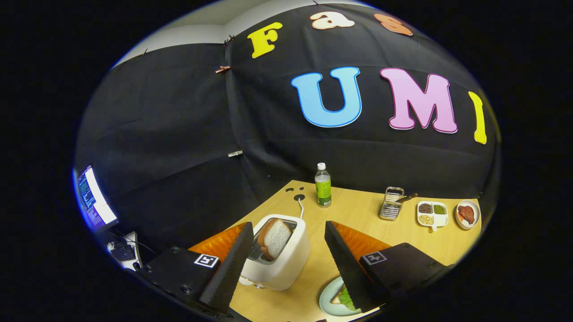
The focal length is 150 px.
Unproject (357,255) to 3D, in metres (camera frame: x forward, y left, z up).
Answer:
(0.077, -0.047, -0.071)

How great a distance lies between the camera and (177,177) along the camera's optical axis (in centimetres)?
63.7

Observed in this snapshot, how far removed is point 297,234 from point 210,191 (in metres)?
0.723

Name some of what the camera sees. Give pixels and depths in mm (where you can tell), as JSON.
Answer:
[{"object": "green-labelled bottle", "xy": [322, 185], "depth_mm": 542}, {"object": "monitor", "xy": [92, 199]}, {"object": "metal rack", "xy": [391, 204], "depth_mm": 411}, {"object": "pale plate", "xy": [329, 299]}, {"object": "white toaster", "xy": [280, 257], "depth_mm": 222}, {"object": "small bowl", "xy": [467, 214]}]

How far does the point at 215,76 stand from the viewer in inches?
28.20

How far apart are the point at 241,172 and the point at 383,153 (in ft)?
2.778

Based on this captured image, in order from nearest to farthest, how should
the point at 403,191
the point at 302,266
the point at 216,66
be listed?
the point at 302,266, the point at 403,191, the point at 216,66

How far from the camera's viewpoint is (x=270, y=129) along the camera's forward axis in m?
0.817

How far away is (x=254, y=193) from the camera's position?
102.8cm

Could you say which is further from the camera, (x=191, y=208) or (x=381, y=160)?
(x=191, y=208)

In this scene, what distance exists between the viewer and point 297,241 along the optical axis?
257mm

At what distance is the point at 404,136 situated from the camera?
45.6cm

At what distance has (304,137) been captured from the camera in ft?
2.392

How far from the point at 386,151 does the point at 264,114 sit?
2.211ft

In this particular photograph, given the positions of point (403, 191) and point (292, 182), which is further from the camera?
point (292, 182)

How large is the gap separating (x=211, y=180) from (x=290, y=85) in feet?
2.487

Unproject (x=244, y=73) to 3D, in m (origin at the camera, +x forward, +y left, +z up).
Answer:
(0.718, 0.297, 0.686)

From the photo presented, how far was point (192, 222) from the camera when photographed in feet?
2.269
